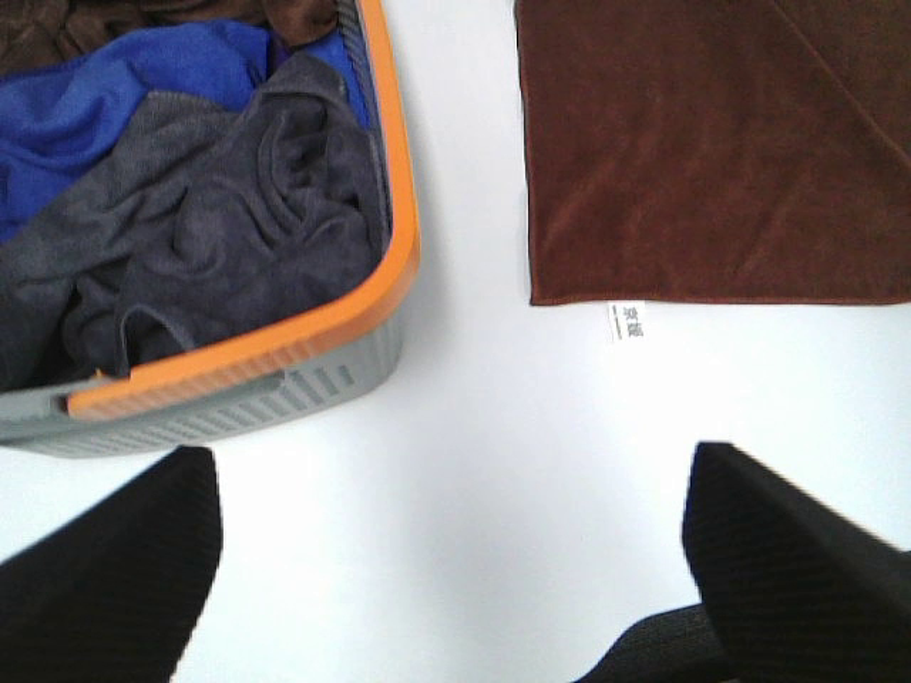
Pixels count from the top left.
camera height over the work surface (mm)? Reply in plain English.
The lens's height over the work surface is 443 millimetres.

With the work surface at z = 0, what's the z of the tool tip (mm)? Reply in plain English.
To bring its tips level with the work surface, the hand must descend 319 millimetres.

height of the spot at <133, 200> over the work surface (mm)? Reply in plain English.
Relative to the work surface, the height of the spot at <133, 200> is 90 millimetres.

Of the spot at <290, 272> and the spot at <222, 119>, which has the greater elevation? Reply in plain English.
The one that's higher is the spot at <290, 272>.

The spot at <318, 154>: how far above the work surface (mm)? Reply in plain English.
The spot at <318, 154> is 83 millimetres above the work surface.

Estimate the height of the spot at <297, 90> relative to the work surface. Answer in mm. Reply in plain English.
The spot at <297, 90> is 81 millimetres above the work surface.

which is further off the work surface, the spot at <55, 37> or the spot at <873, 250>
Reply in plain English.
The one that's higher is the spot at <55, 37>.

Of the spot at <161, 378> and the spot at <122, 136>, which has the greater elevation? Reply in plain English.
The one that's higher is the spot at <161, 378>.

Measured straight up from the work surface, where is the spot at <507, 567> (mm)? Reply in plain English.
Measured up from the work surface, the spot at <507, 567> is at 0 millimetres.

